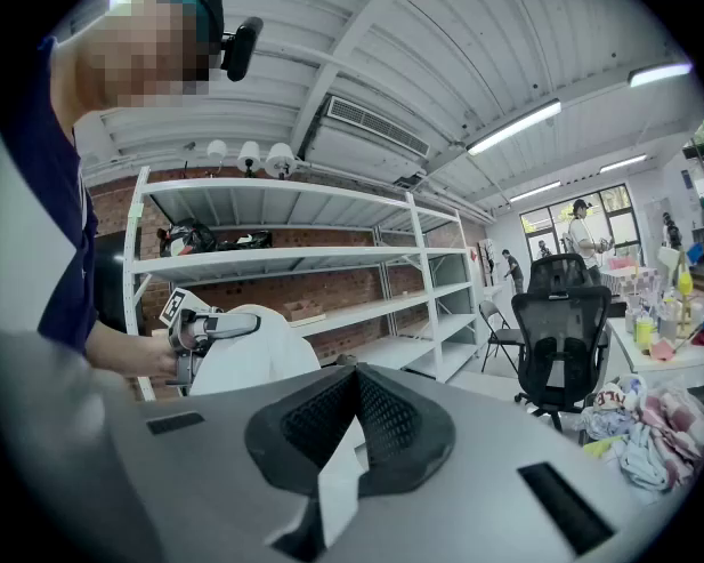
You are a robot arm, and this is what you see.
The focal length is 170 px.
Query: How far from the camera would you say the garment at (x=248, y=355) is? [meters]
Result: approximately 0.205 m
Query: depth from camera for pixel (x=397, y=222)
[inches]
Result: approximately 73.4 in
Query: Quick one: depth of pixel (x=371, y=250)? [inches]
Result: approximately 44.5 in
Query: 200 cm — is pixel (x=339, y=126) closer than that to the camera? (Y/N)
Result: Y
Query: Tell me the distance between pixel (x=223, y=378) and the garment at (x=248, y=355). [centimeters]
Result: approximately 4.7 cm
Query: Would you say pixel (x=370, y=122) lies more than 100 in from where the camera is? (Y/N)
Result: N
